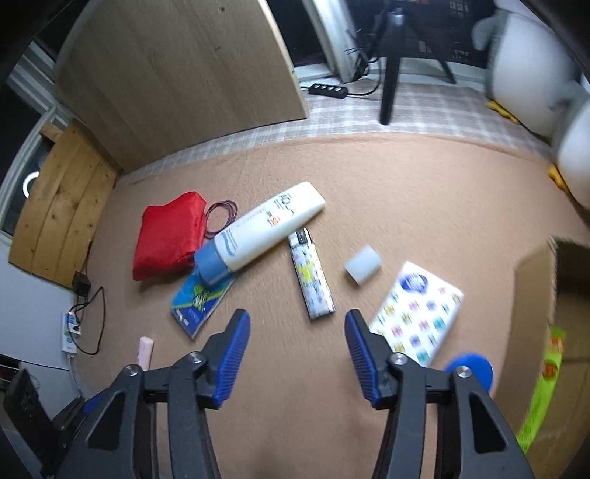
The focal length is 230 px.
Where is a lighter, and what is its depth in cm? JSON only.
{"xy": [312, 275], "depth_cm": 19.9}
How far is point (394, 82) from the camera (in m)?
0.199
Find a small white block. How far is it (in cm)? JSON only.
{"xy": [363, 265], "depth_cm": 18.4}
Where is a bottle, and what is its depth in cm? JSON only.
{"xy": [266, 228], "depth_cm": 21.3}
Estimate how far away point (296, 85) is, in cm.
24.8
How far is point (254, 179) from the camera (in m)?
0.278
